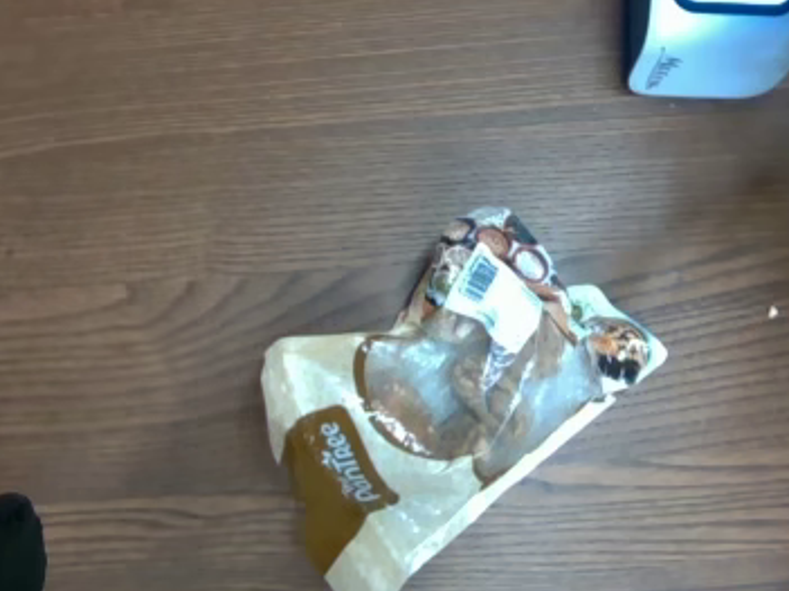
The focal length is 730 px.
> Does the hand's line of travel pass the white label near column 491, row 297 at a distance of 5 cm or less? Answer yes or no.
no
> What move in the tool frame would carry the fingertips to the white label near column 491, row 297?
right by 3.8 cm / down by 10.1 cm / forward by 26.5 cm
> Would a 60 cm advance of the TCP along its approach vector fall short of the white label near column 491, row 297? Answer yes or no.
no
